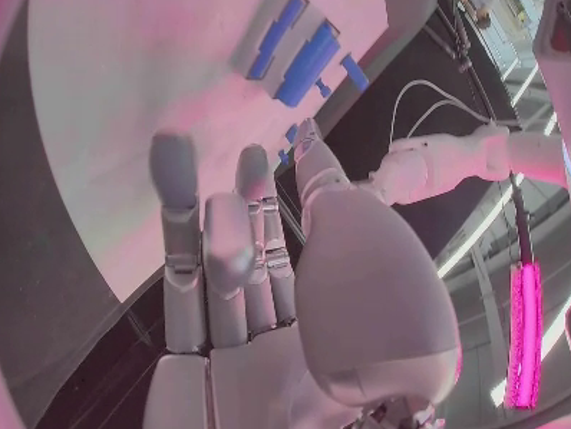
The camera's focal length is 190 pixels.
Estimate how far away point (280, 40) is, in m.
0.105
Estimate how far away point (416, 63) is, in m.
0.591
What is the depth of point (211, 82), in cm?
10.4
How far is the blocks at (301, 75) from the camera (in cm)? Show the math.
Real size ≈ 6.3 cm
Opposite edges: (282, 103), (334, 29)
Apparent size = √((334 − 282)² + (103 − 29)²) = 90 px
Depth = focal length × real size / apparent size = 190 × 6.3 / 90 = 13.3 cm
